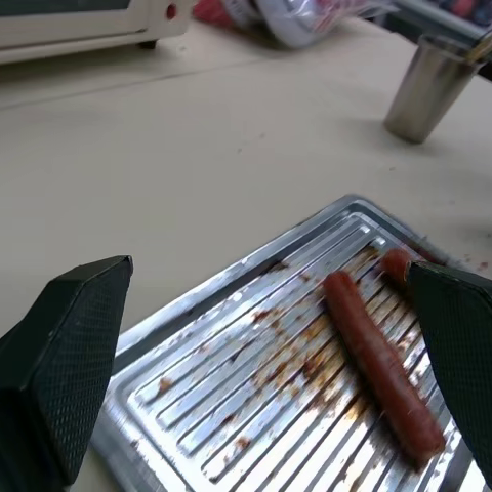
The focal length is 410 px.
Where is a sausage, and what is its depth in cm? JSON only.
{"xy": [413, 424], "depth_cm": 15.9}
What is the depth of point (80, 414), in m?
0.071
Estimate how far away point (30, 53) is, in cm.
25.1
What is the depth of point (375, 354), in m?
0.181
